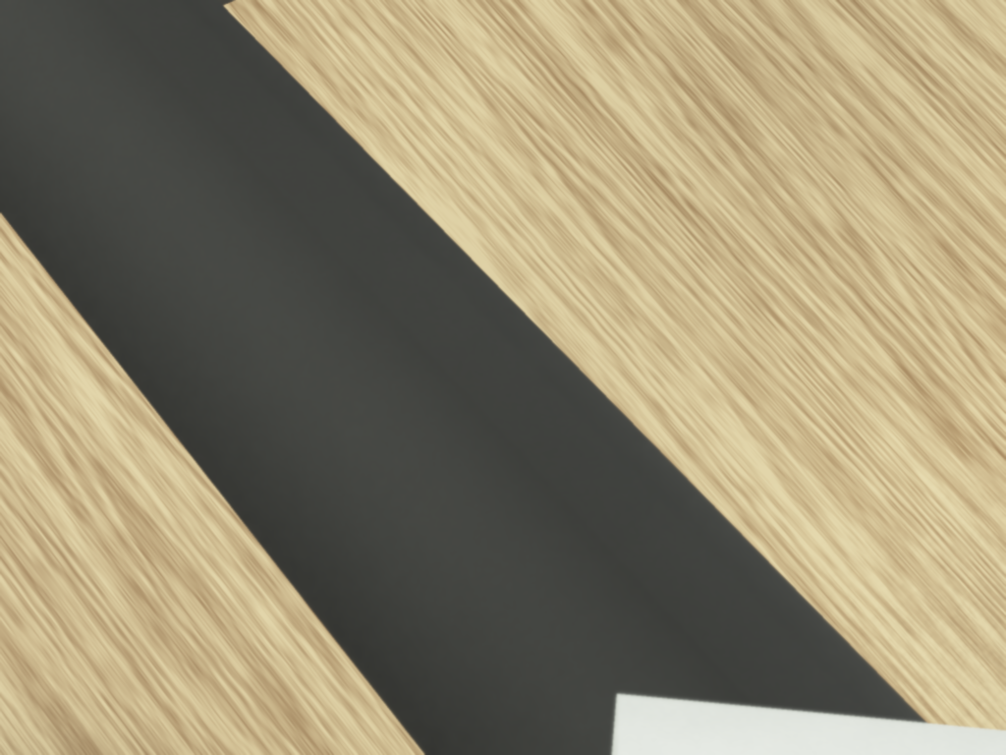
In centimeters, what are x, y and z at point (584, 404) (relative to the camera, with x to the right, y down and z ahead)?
(1.1, 0.4, 30.6)

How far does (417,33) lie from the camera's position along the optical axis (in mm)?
700

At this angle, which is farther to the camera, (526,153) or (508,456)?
(526,153)

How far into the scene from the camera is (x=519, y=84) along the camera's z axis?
694 mm

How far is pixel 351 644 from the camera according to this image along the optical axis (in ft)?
1.00

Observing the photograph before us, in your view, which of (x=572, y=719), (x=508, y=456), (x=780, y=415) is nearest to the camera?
(x=572, y=719)

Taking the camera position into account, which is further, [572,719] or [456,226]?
[456,226]

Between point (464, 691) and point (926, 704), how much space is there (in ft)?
1.20

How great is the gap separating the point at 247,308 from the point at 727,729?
100 mm

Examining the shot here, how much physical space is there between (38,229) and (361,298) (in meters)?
0.07

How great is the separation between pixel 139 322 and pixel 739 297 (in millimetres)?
356

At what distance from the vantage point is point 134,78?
0.35 metres

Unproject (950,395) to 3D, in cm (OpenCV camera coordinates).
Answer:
(13.0, 0.5, 65.9)

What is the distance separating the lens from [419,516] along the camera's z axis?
0.962 feet

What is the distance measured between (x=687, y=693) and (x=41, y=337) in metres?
0.43

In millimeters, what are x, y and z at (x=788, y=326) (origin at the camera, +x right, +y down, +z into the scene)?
(84, -15, 666)

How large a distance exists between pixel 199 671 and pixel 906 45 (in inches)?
11.27

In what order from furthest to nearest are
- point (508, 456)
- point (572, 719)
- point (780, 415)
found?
point (780, 415) > point (508, 456) > point (572, 719)

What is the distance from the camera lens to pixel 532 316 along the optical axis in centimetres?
66.6

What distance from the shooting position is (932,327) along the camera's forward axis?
66.6 centimetres

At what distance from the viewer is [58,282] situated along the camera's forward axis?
361mm

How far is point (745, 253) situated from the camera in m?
0.67

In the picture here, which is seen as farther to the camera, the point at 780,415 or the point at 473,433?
the point at 780,415
